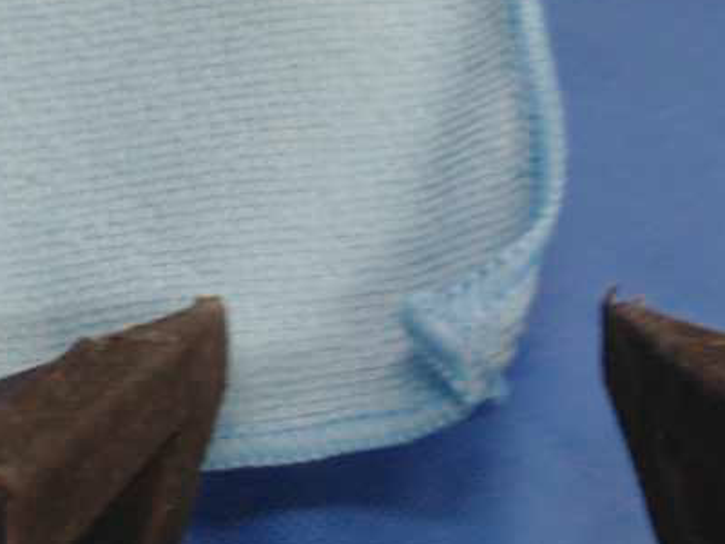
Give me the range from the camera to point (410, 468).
approximately 17.3 cm
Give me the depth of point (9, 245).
approximately 17.1 cm
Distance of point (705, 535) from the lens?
approximately 13.2 cm
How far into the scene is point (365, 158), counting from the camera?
approximately 17.9 cm
